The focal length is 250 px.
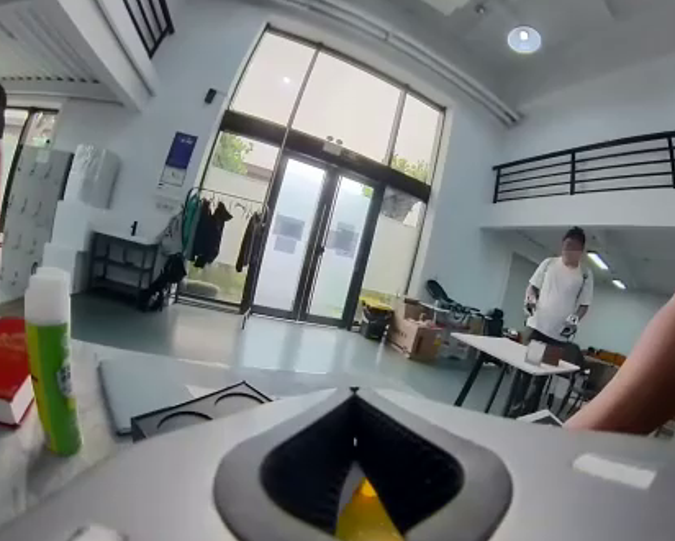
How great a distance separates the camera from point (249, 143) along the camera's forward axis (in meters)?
3.189

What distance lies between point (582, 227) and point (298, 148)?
13.896ft

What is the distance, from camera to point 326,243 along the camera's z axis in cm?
370.8

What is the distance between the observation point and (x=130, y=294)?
2501mm

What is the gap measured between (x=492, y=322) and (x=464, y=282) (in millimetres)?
904

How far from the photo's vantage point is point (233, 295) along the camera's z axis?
337.2cm

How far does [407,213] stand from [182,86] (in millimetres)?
3869

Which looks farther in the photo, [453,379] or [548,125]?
[548,125]

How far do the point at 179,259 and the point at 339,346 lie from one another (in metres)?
2.237

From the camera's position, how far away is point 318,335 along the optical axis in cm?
333.9

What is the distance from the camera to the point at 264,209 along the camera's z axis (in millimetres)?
3229

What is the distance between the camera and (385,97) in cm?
372.2

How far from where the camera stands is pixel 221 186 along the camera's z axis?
3.154 m

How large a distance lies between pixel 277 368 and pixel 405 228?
302.8 cm

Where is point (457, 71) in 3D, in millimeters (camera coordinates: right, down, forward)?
(2013, -3414, 3242)

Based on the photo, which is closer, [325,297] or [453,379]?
[453,379]

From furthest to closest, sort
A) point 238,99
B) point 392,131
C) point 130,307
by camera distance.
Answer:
point 392,131 → point 238,99 → point 130,307

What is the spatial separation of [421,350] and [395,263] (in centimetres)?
152.1

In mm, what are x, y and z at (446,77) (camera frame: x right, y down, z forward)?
(1867, -3385, 3425)

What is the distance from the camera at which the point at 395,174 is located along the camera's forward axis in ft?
12.653

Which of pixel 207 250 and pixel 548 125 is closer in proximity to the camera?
pixel 207 250

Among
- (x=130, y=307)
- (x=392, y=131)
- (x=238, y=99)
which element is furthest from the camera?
(x=392, y=131)

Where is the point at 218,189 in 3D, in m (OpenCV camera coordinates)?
(-1.635, -1.104, 3.144)
